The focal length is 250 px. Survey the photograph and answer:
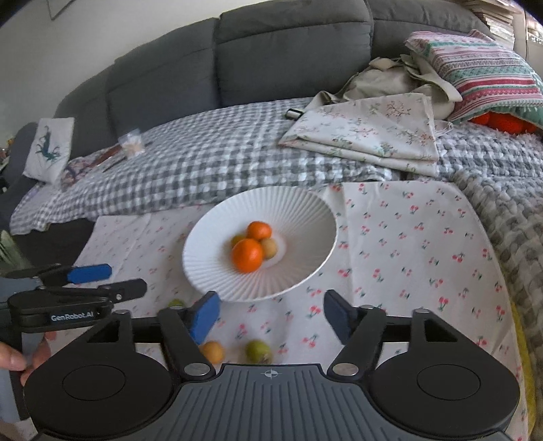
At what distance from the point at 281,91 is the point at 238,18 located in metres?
0.39

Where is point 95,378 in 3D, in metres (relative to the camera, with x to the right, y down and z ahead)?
(-0.044, 0.036, 0.044)

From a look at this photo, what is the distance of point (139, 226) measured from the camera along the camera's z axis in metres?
0.49

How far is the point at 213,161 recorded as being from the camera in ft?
1.60

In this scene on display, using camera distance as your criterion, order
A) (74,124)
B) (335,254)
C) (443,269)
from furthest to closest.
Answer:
(74,124)
(335,254)
(443,269)

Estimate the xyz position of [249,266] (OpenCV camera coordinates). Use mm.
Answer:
(-29, 39, 315)

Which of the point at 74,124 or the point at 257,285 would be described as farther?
the point at 74,124

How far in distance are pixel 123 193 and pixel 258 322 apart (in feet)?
1.51

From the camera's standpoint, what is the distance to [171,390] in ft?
0.16

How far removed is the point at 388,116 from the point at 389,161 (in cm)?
15.4

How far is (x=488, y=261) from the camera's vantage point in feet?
0.74

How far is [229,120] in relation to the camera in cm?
70.4

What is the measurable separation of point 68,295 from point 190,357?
16.9 centimetres

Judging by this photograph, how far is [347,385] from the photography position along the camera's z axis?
5.0 cm

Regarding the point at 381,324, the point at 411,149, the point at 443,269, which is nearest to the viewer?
the point at 381,324

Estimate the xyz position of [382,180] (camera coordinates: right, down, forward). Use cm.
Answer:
(18.2, -8.9, 38.5)

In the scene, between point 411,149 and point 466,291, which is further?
point 411,149

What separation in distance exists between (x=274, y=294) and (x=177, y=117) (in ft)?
2.97

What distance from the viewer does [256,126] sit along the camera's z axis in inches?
23.48

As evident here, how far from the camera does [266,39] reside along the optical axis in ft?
2.29

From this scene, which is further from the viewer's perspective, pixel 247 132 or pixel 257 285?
pixel 247 132

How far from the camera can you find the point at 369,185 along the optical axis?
0.38m

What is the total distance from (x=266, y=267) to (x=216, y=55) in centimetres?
88.6
